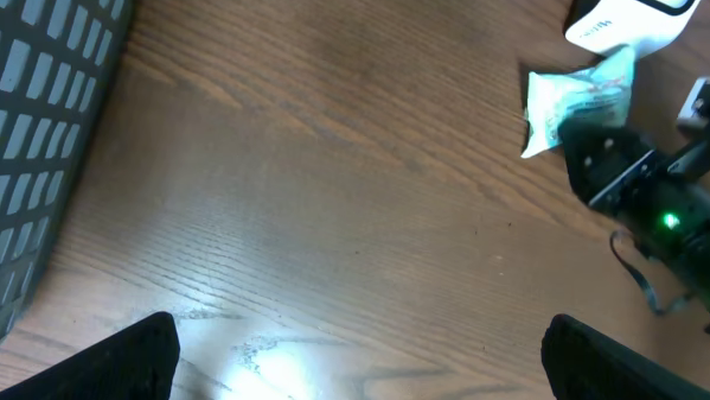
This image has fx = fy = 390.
Question: how far is it the spot at (474, 380) to the packet at (575, 103)
Answer: Around 30.7 cm.

Question: I want the one farther from the camera, the spot at (474, 380) or the spot at (210, 159).
Answer: The spot at (474, 380).

Question: Give an estimate of the distance between the spot at (210, 159) and the spot at (686, 6).
Answer: Around 44.6 cm.

Question: Tell me the distance from the viewpoint to the spot at (217, 138).
Answer: Around 34.8 cm.

